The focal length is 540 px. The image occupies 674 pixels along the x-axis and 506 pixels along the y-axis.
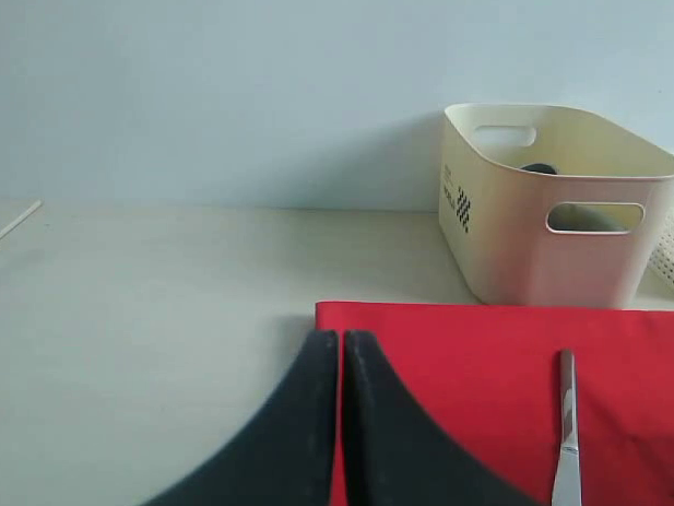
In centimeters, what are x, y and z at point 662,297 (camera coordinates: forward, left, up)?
(55.1, -32.9, -4.5)

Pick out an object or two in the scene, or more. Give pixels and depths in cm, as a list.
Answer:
- bin [548, 239]: 46.8 cm

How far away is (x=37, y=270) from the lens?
55.2 centimetres

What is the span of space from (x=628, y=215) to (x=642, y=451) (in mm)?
206

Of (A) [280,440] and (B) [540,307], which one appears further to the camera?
(B) [540,307]

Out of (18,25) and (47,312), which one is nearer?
(47,312)

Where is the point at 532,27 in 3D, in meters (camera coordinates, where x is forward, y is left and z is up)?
(0.597, -0.220, 0.253)

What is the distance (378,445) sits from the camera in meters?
0.075

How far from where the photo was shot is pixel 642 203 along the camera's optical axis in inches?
17.76

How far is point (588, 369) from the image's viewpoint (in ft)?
1.400

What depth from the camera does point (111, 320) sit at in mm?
485

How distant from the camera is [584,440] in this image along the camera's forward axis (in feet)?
1.201

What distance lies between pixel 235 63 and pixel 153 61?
0.094 meters

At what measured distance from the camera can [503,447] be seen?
361mm

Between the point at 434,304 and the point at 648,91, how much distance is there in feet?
1.276

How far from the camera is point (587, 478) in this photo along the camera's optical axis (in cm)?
34.2

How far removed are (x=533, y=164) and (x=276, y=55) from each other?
0.342 m

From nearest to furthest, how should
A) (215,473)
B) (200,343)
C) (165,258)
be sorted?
(215,473)
(200,343)
(165,258)
